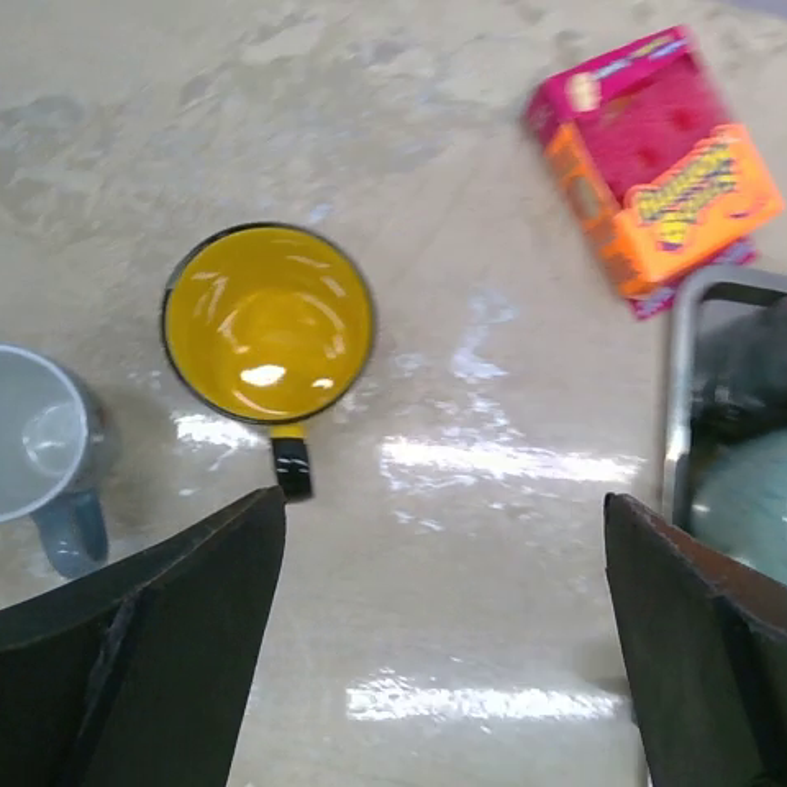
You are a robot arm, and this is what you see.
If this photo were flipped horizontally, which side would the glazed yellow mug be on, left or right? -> right
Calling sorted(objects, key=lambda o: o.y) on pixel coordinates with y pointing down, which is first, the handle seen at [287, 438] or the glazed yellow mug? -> the glazed yellow mug
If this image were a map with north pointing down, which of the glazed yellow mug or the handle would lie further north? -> the handle
